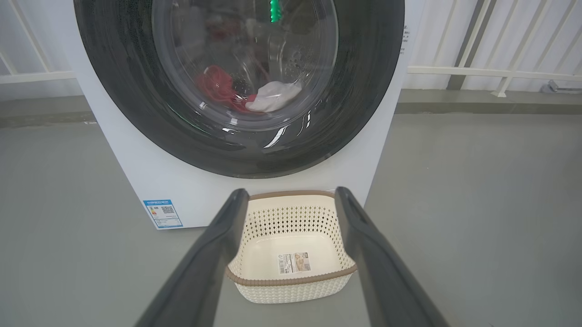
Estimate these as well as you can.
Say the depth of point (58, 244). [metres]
The depth is 0.571 metres.
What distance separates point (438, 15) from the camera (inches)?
Its depth is about 42.5 inches.
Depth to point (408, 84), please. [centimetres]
Roughly 130.2 centimetres.
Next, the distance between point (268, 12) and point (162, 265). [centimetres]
About 60.9 centimetres apart.
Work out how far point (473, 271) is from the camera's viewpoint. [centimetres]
The camera is 52.0 centimetres from point (473, 271).
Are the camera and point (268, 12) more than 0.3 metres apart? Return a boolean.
True
